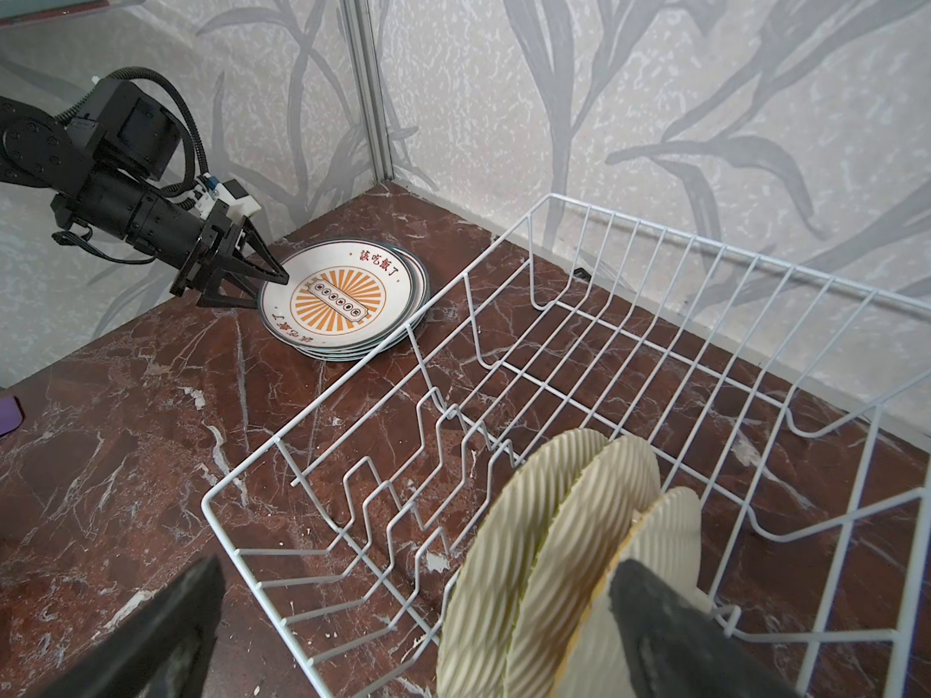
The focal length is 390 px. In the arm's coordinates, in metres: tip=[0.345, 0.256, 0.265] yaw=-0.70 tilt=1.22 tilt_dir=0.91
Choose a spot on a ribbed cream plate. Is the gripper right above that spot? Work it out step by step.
Ribbed cream plate: pixel (482, 612)
Where the gripper would land: (446, 658)
Offset right in the image ~ 0.018 m
Offset up in the image ~ 0.015 m
Image right, in the arm's axes = (cos(yaw), sin(yaw)) = (cos(-0.70), sin(-0.70)) = (0.765, -0.644)
Image up, in the arm's axes = (-sin(yaw), cos(yaw)) = (0.644, 0.765)
Move = offset right * image right + offset up * image up = 0.018 * (0.765, -0.644) + 0.015 * (0.644, 0.765) = (0.023, 0.000) m
New position = tip + move = (0.345, 0.256) + (0.023, 0.000) = (0.368, 0.256) m
Length of the move = sqrt(0.023**2 + 0.000**2) = 0.023 m
Lined up (within 0.02 m)? 0.023 >= 0.02, so no
